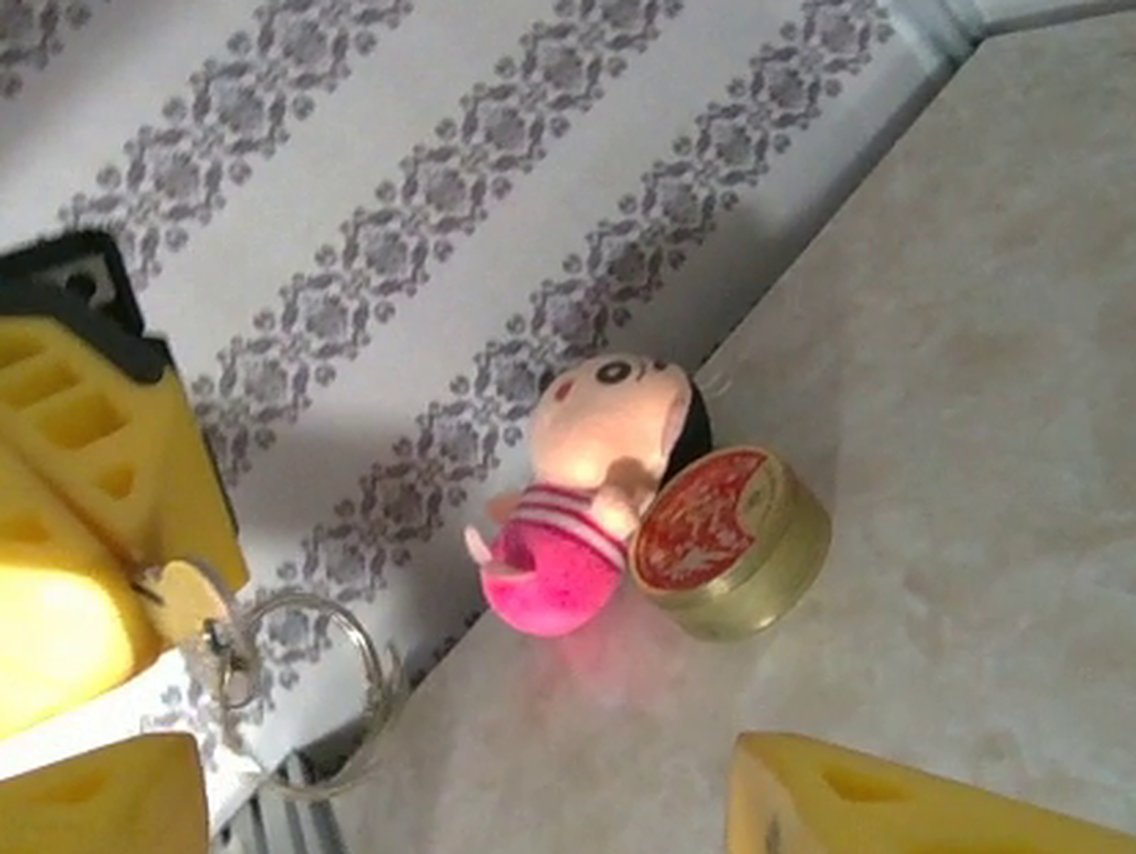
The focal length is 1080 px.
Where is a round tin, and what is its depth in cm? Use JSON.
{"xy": [731, 542], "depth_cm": 52.1}
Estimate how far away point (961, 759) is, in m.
0.397
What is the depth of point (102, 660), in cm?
12.1
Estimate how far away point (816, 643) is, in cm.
49.0
